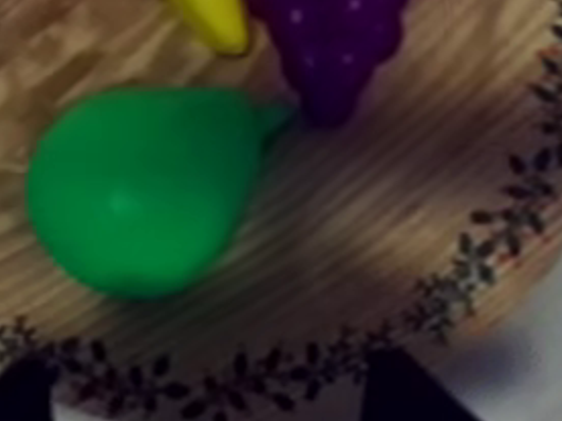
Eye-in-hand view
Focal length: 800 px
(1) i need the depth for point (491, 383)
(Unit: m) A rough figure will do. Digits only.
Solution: 0.26
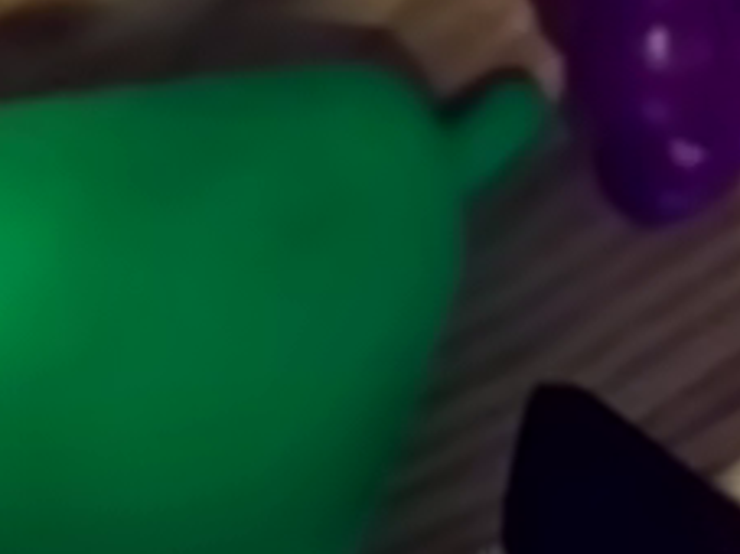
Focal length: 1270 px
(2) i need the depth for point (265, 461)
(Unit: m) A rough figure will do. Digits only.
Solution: 0.11
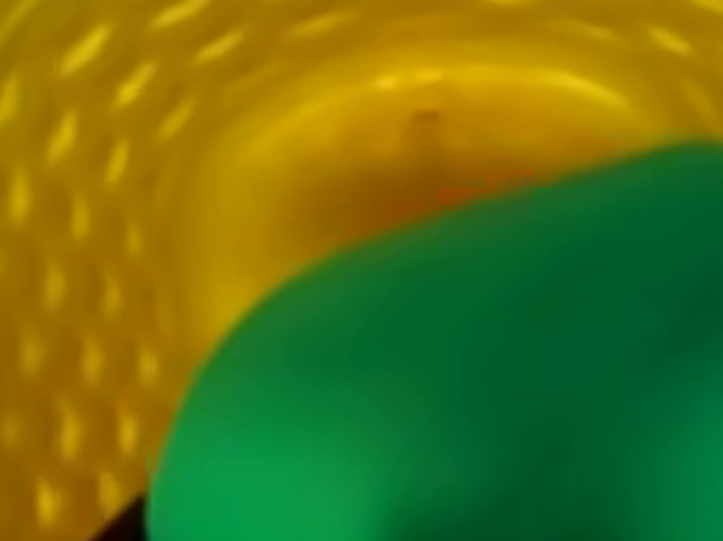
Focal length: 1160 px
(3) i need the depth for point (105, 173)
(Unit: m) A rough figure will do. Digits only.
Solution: 0.24
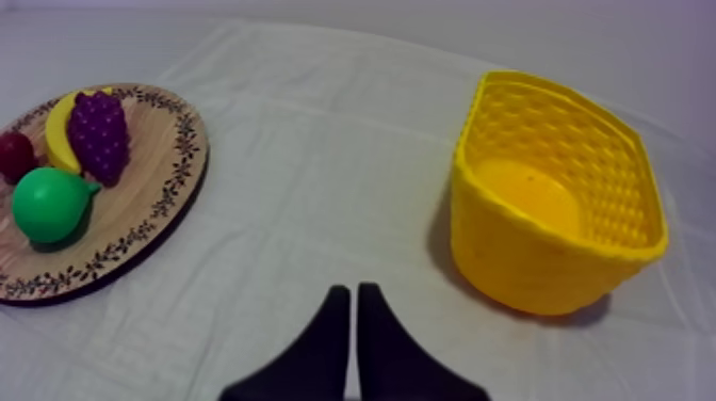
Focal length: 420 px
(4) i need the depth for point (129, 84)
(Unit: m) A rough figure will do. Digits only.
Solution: 0.42
